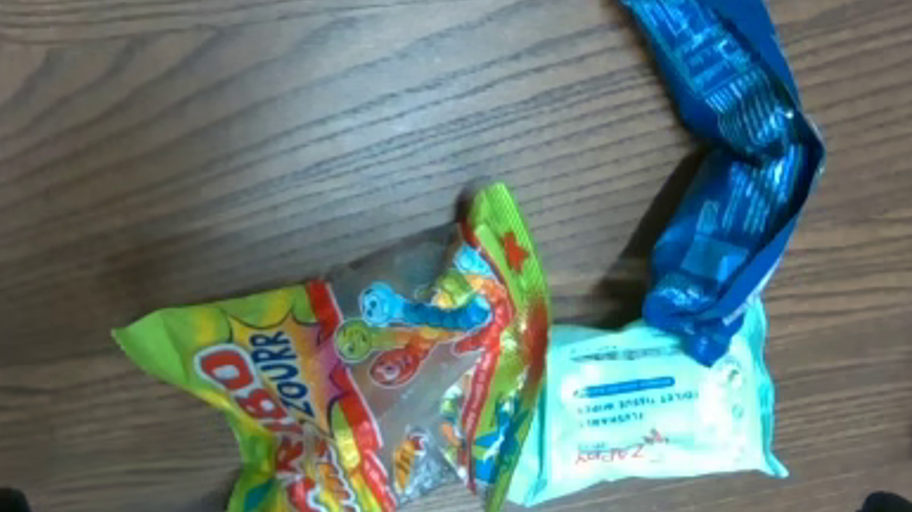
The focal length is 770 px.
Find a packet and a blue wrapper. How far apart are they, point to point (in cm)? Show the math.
Packet: pixel (647, 413), depth ≈ 33.2 cm
Blue wrapper: pixel (695, 1), depth ≈ 31.6 cm
Gap across the image ≈ 17.4 cm
Depth gap = 33.2 - 31.6 = 1.6 cm
Total distance = √(gap across the image² + depth gap²) = √(17.4² + 1.6²) = 17.5 cm
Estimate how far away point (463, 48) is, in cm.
32.9
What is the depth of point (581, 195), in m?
0.347
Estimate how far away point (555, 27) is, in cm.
33.5
